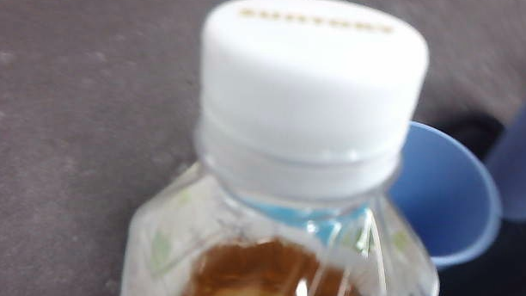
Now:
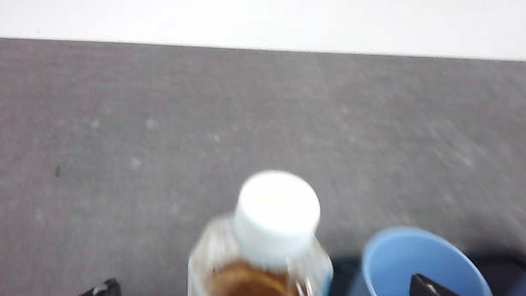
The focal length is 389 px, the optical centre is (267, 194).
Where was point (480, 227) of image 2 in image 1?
[432, 95]
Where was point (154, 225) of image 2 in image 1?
[47, 192]
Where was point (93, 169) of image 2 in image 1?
out of view
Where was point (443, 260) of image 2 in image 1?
[422, 147]
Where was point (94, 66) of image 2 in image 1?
out of view
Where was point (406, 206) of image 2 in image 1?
hidden
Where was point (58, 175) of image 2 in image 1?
out of view
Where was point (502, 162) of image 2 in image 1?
[440, 14]
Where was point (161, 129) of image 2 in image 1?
[19, 60]
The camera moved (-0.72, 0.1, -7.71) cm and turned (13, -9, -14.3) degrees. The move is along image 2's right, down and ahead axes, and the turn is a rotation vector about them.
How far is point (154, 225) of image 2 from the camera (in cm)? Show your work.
In image 1: (47, 192)
Lens distortion: small
Without the rotation = (47, 192) rotated by (-13, 9, 14.3) degrees = (116, 234)
Parallax in x = 116 - 154 = -38 px
Pixels from centre = 116 - 267 = -151 px
Depth = (focal length * move right - pixels from centre * move ahead) / parallax = (389 * (-0.72) - (-151) * (-7.71)) / (-38) = (-280.08 - 1164.21) / (-38) = -1444.29 / (-38) = 38.0 cm
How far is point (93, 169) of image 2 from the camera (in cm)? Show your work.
In image 1: out of view, so can't triangulate
Estimated depth: about 42.3 cm
